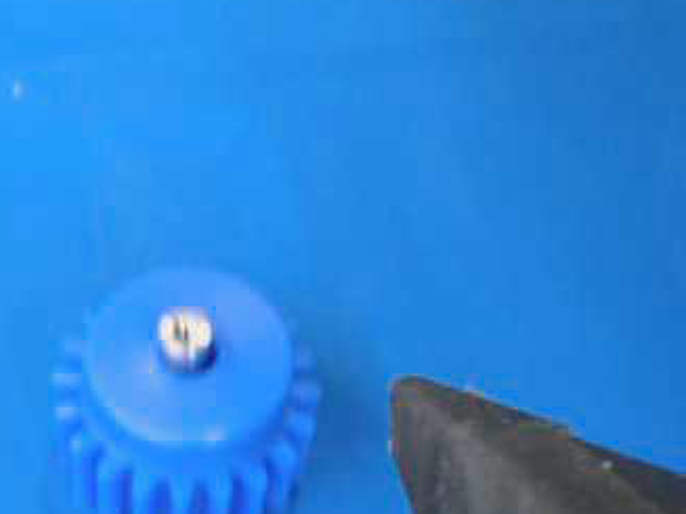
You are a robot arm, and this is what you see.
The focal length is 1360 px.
Query: Measure the width of the shaft near (183,334) from the image.
Result: 1.3 cm
Query: How far from the camera would you say the small gear near (183,410) is?
a) 30.5 cm
b) 54.4 cm
c) 173.8 cm
d) 97.3 cm
Result: a) 30.5 cm
Query: Estimate how far the small gear near (183,410) lies from the shaft near (183,334) in the physical scene.
Result: 1.8 cm
